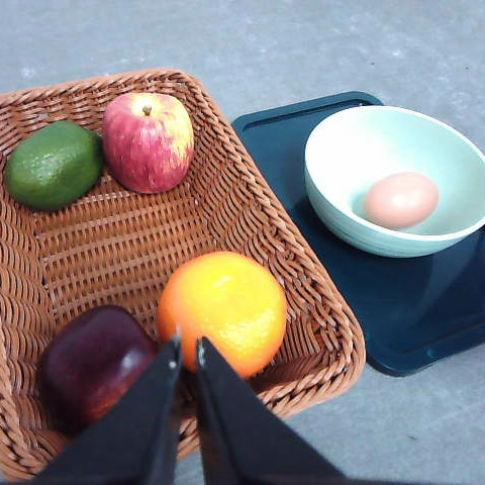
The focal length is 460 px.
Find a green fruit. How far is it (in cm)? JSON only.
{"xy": [55, 166], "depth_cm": 32.8}
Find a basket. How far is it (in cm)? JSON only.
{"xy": [43, 267], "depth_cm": 33.2}
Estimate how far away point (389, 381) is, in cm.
30.5
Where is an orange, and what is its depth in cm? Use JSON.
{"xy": [221, 297], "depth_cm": 25.4}
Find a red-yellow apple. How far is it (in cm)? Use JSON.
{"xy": [147, 125], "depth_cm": 32.6}
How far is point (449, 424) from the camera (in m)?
0.289
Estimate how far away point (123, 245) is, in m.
0.351
